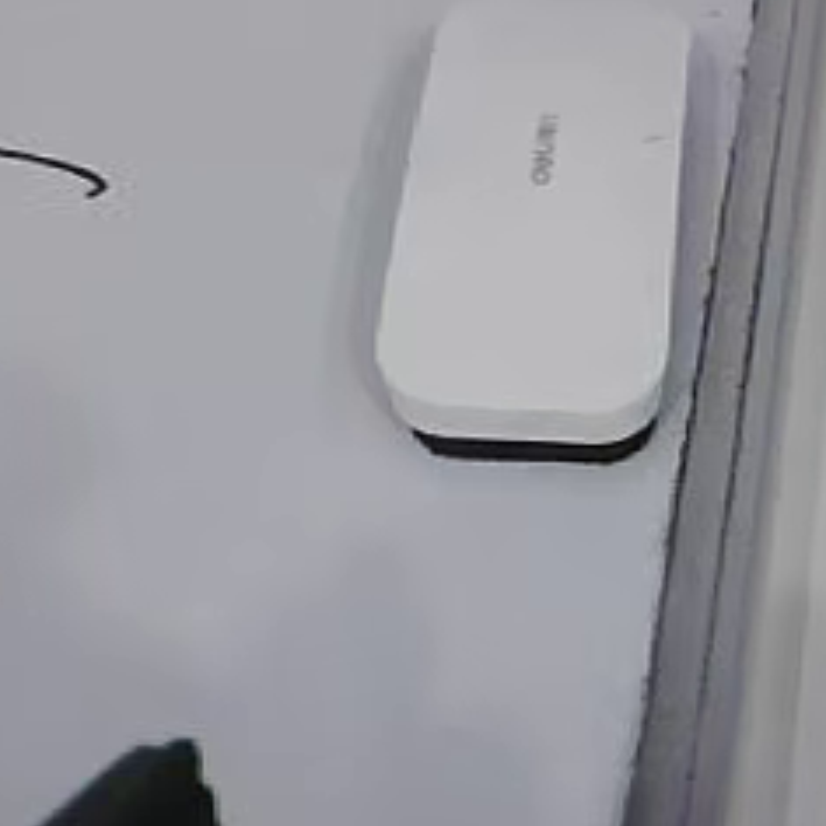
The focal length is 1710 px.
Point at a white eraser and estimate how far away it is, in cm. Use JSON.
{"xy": [537, 246], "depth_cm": 37.4}
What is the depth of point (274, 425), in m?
0.385
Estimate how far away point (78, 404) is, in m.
0.389
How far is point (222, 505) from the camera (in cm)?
37.2
